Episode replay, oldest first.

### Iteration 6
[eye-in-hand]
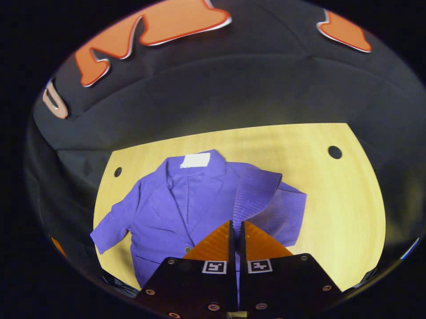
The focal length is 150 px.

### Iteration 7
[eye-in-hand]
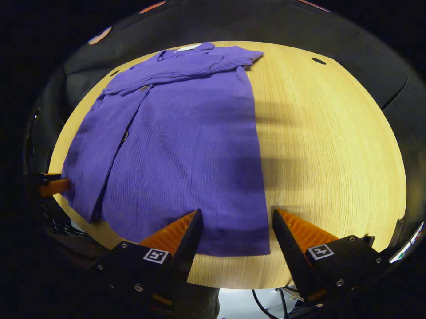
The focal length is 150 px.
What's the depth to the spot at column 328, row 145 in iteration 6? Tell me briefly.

37.0 centimetres.


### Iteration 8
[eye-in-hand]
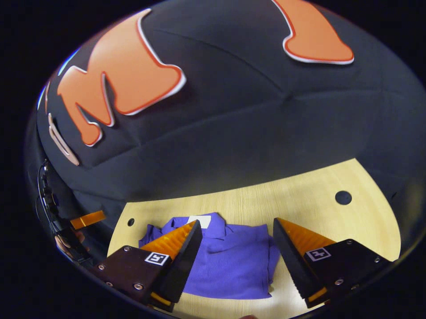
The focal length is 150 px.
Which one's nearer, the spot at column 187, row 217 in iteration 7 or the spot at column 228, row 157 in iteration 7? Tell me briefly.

The spot at column 187, row 217 in iteration 7 is nearer.

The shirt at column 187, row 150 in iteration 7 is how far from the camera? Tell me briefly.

17.2 centimetres from the camera.

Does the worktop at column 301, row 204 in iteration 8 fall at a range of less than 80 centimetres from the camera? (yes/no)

Yes.

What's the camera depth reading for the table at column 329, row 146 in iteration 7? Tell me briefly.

That's 14.8 centimetres.

